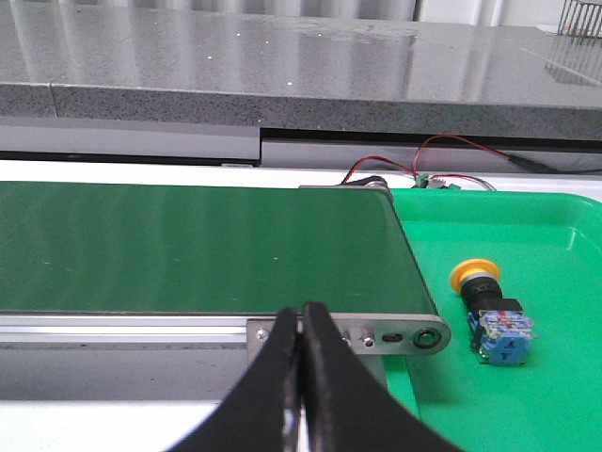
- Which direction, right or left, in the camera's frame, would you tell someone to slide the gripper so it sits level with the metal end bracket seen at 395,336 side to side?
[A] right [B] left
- A
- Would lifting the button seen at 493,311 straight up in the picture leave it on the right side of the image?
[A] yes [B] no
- A
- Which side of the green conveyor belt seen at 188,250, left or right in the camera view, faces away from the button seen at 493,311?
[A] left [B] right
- A
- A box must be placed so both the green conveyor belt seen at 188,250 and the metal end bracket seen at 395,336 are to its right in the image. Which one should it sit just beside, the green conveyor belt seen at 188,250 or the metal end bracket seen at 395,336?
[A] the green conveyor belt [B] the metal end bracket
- A
